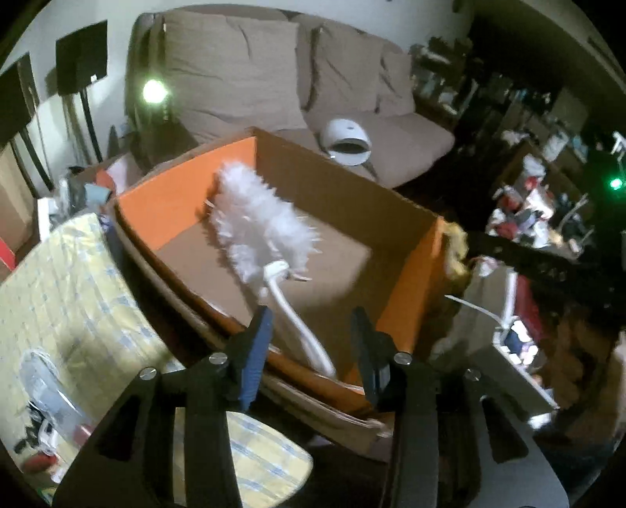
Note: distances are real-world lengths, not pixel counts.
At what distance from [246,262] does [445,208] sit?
1.67 metres

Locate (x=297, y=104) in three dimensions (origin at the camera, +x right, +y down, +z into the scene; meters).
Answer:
(-0.057, -0.592, 0.818)

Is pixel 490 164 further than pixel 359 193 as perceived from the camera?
Yes

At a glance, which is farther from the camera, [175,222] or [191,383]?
[175,222]

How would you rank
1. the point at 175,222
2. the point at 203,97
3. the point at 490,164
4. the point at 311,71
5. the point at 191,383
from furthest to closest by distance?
the point at 490,164
the point at 311,71
the point at 203,97
the point at 175,222
the point at 191,383

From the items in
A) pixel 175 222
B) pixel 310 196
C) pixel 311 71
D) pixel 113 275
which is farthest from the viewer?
pixel 311 71

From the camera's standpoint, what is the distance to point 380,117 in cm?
123.1

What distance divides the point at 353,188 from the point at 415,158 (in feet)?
3.01

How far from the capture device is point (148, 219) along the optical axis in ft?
0.77

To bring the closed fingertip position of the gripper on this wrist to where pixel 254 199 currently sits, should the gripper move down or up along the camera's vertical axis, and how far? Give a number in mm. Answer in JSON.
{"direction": "up", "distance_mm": 100}

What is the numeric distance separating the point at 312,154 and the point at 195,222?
18.6cm

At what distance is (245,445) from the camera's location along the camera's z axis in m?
0.16

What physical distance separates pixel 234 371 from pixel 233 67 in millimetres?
844

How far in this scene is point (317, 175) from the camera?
1.054 feet

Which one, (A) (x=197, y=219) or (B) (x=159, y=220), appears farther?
(A) (x=197, y=219)

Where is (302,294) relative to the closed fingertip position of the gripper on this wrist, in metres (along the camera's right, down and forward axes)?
(-0.011, 0.010, 0.145)

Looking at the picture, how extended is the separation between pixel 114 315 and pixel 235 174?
0.755ft

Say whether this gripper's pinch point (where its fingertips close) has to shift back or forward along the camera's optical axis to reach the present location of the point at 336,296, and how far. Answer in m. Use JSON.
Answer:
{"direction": "forward", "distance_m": 0.151}

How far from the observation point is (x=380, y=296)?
288 millimetres

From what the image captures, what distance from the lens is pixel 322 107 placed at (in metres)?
0.99

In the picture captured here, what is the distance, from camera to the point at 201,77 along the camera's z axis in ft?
1.73

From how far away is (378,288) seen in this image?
0.30m

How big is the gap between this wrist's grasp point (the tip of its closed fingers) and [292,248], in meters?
0.13

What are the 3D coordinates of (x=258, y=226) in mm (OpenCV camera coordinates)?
(-57, -30, 254)

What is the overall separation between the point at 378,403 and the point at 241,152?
35.1 cm

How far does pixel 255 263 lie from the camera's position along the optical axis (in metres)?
0.26

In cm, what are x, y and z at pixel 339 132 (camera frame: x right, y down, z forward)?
(9.6, -42.3, 75.7)
